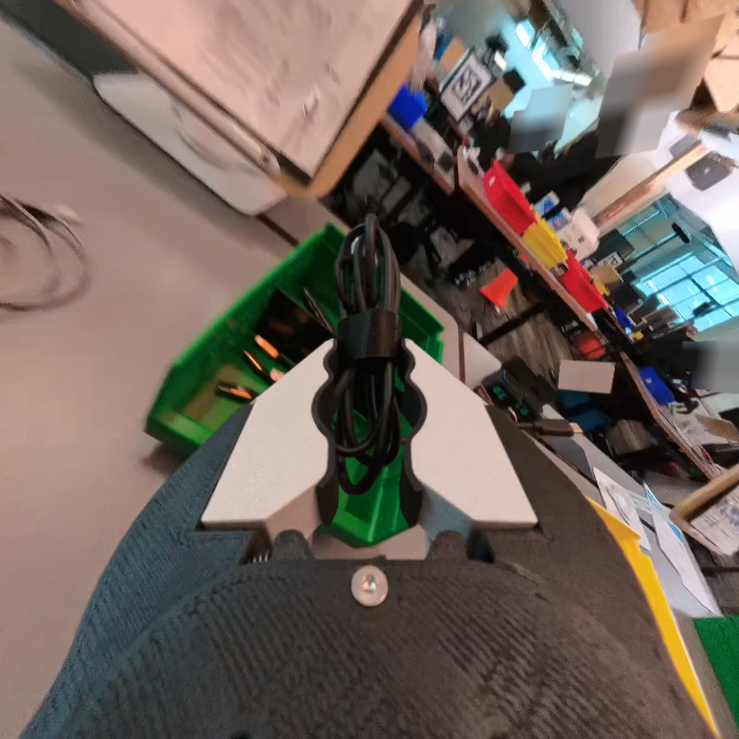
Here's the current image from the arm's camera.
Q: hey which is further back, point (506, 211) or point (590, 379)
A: Point (590, 379)
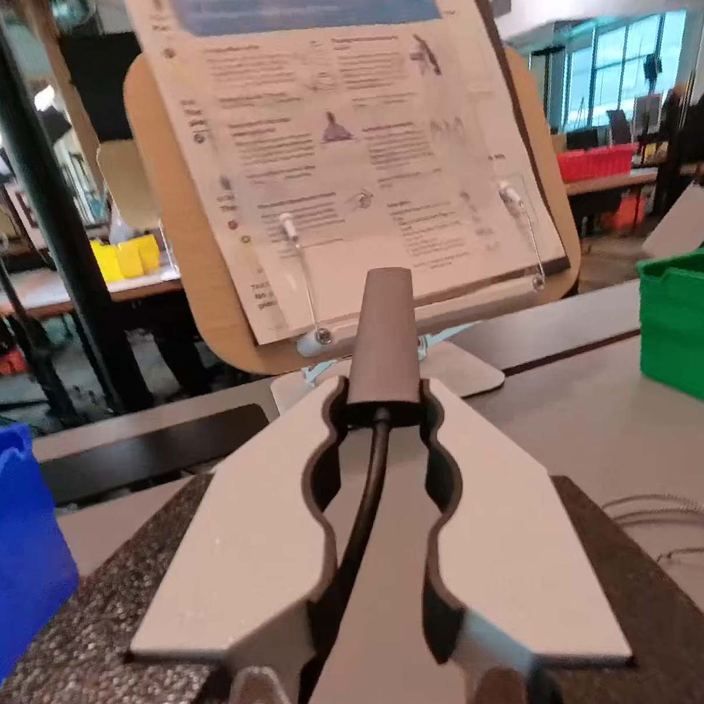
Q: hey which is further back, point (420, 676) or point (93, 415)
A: Point (93, 415)
